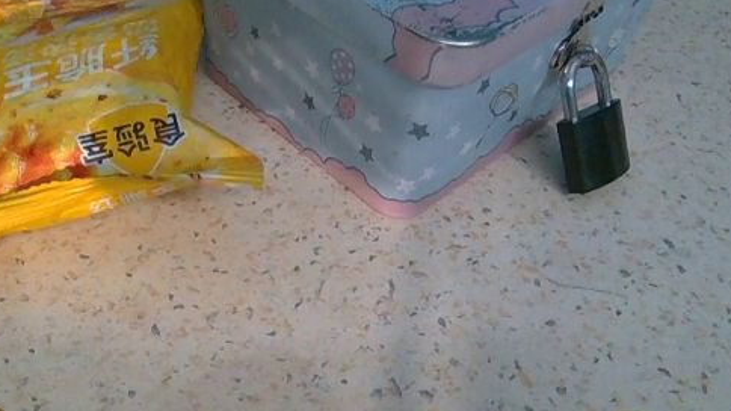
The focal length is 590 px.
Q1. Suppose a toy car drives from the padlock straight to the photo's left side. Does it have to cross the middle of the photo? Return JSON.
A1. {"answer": "yes"}

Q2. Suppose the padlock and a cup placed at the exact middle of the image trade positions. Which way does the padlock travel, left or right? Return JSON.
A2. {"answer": "left"}

